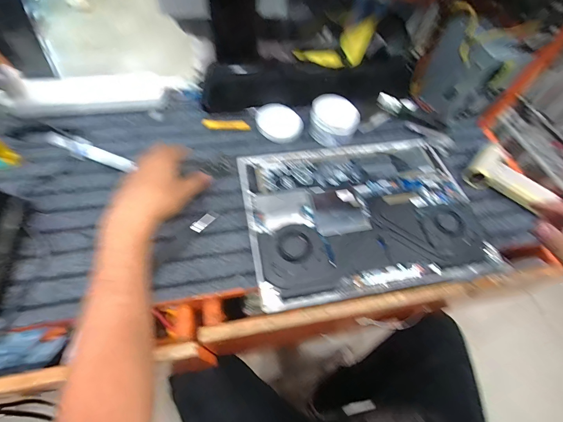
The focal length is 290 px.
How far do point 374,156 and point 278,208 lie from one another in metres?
0.207

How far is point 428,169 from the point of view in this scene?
508 mm

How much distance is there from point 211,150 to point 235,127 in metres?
0.075

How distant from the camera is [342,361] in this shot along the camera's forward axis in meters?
1.008

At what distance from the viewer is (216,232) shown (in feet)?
1.429

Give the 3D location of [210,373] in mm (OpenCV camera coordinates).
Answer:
(-138, 318, 566)

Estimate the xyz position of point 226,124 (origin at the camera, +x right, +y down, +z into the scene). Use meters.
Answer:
(-0.104, -0.165, 0.551)

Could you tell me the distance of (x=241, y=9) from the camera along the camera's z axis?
47.3 cm

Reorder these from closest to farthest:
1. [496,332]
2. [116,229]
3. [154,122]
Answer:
[116,229], [154,122], [496,332]

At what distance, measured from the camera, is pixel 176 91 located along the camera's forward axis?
582 mm

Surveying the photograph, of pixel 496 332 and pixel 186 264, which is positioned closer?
pixel 186 264

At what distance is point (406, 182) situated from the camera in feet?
1.622

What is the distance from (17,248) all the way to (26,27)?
114.3 centimetres

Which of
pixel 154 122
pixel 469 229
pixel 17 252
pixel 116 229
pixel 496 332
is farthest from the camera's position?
pixel 496 332

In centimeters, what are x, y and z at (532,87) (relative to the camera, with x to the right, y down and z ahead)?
(77.4, -38.1, 89.4)

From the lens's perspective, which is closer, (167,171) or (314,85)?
(167,171)

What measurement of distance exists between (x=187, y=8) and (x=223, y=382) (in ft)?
2.232

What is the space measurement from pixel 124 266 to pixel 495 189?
0.591 m

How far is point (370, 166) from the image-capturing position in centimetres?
50.1

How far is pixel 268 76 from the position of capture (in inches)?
21.14

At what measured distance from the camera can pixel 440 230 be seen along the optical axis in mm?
444

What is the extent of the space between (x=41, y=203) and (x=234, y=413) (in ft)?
1.625
